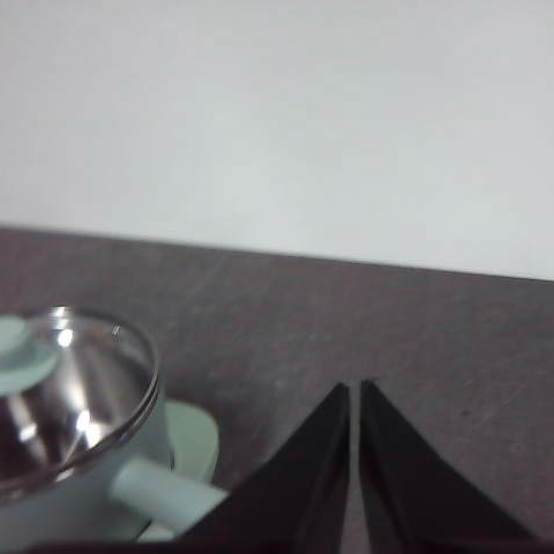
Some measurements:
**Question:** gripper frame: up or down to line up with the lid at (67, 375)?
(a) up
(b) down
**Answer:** (b) down

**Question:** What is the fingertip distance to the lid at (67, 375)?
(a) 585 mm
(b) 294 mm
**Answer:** (b) 294 mm

